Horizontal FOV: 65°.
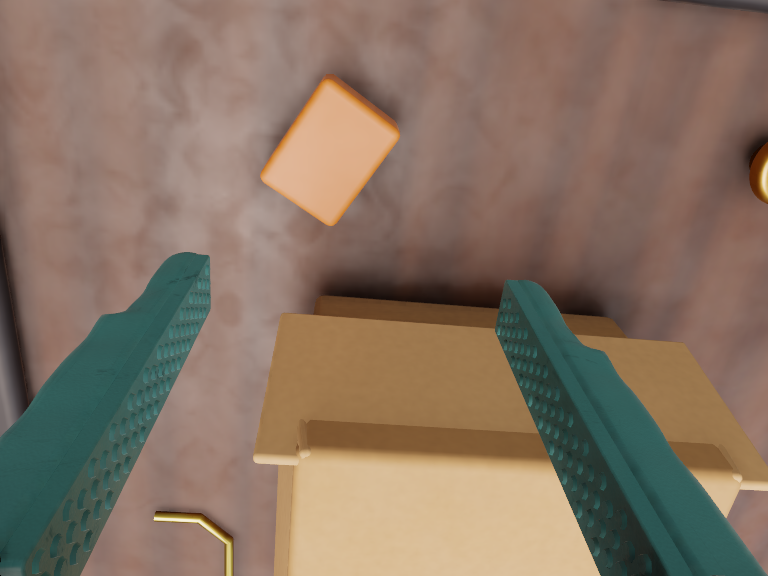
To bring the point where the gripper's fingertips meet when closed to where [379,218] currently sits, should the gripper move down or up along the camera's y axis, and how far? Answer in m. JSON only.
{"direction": "up", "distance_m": 0.040}

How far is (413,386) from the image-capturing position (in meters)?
0.262

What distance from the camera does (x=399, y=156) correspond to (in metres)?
0.319

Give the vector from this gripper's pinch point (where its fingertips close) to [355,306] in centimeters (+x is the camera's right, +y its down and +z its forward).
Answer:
(-0.9, 0.9, 16.7)

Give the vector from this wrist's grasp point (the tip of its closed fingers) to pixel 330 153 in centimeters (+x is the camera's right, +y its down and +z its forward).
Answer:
(-1.8, -6.6, 11.8)

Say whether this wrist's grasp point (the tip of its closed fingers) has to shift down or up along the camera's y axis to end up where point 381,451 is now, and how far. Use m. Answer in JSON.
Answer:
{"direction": "down", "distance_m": 0.060}

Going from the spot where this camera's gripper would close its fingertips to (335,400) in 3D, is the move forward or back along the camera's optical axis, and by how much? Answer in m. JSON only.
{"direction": "forward", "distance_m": 0.081}

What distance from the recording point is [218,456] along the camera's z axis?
1.304 feet

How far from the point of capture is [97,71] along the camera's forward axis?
11.60 inches

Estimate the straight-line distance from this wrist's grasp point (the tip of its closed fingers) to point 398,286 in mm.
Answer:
183

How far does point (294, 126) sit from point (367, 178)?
0.042m

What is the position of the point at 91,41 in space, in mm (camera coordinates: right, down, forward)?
(-142, -119, 289)

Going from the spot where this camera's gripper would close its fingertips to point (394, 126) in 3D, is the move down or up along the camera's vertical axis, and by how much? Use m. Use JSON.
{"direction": "up", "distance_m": 0.079}

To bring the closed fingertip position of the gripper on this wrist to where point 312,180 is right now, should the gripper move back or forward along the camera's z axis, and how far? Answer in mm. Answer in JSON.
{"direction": "forward", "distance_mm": 124}

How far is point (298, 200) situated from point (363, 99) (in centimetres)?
5.9

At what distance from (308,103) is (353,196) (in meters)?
0.049

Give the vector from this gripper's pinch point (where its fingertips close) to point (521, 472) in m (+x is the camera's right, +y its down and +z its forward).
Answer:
(0.060, 0.069, 0.062)

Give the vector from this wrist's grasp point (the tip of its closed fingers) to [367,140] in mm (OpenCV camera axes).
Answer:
(-1, -72, 117)

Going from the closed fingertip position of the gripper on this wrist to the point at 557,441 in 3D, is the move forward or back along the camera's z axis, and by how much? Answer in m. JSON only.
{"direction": "back", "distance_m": 0.047}

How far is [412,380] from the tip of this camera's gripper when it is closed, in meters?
0.106
